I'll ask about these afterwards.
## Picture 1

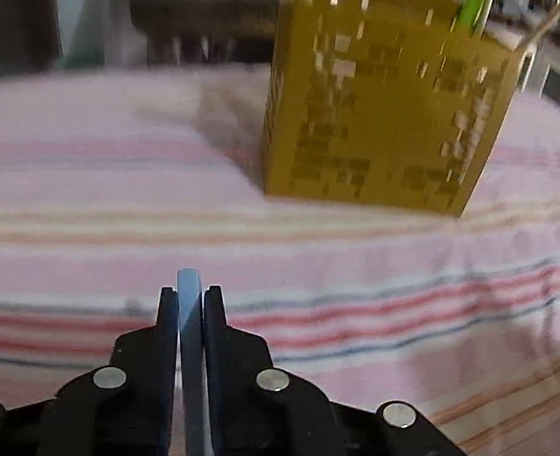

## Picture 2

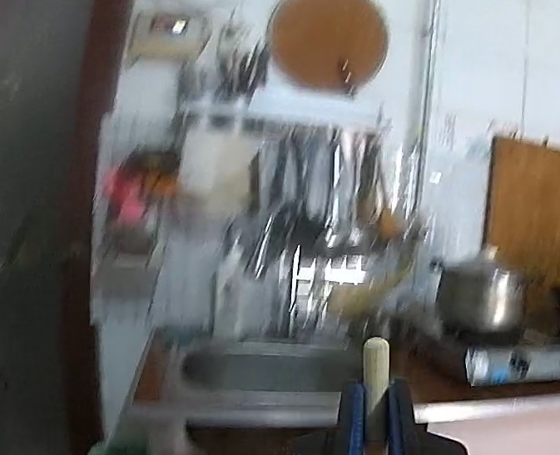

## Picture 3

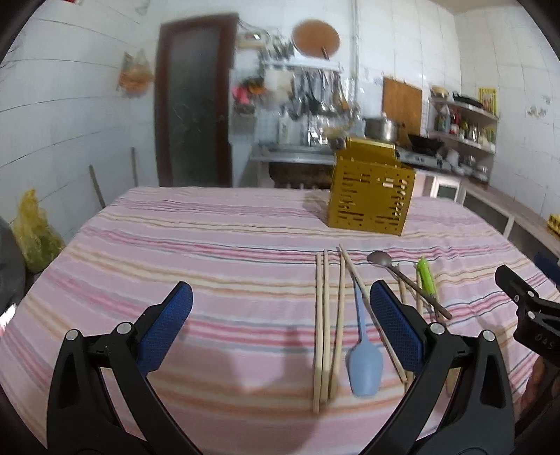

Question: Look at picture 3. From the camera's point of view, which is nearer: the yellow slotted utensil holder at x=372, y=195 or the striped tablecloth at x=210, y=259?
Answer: The striped tablecloth is nearer.

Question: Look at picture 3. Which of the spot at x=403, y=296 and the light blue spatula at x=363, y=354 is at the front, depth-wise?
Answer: The light blue spatula at x=363, y=354 is closer to the camera.

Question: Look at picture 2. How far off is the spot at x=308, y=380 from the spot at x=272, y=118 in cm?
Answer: Approximately 72.3 cm.

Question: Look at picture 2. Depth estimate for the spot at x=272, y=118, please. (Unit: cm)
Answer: Its depth is about 143.3 cm.

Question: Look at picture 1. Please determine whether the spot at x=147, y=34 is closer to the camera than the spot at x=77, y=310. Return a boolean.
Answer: False

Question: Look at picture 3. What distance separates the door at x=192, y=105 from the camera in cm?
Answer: The depth is 139.9 cm.

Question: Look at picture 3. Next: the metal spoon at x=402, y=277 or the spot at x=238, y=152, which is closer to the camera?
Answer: I'd say the metal spoon at x=402, y=277.

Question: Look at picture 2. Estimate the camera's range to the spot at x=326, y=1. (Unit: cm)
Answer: It's roughly 148.4 cm from the lens.

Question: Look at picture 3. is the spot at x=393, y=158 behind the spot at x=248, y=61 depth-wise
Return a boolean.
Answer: False

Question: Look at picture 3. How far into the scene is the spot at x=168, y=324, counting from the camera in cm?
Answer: Its depth is about 7.7 cm.

